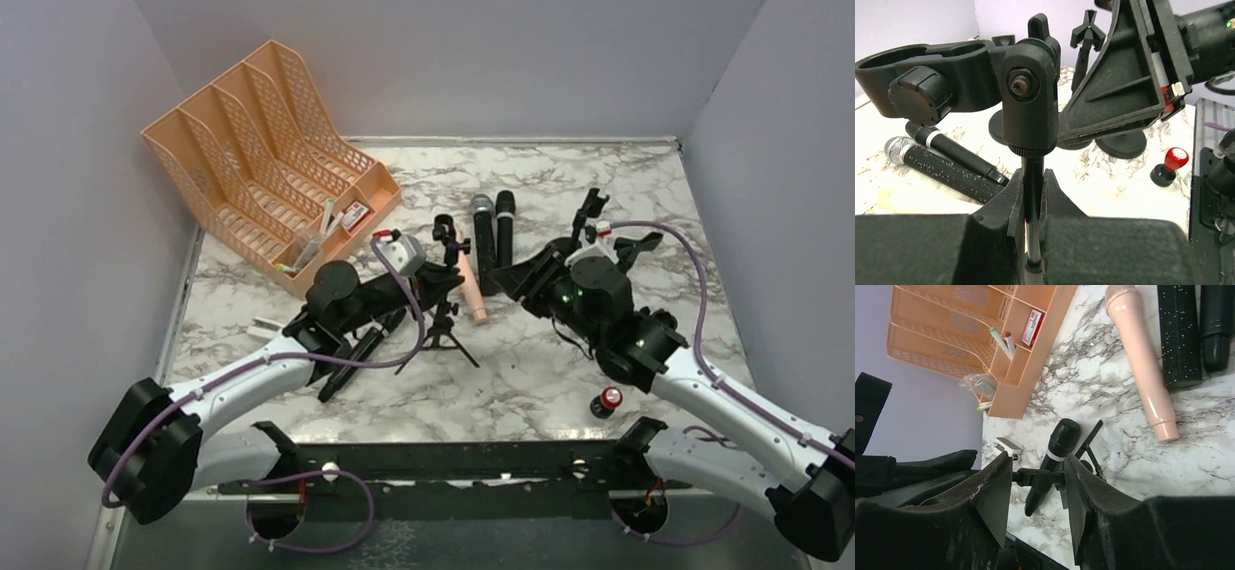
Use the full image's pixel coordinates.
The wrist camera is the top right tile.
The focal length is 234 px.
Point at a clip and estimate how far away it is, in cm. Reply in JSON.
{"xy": [920, 74], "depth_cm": 7.1}
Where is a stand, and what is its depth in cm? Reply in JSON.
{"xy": [1030, 100], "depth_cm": 7.5}
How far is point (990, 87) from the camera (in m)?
0.08
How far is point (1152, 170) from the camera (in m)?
0.46
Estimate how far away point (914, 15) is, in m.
0.59
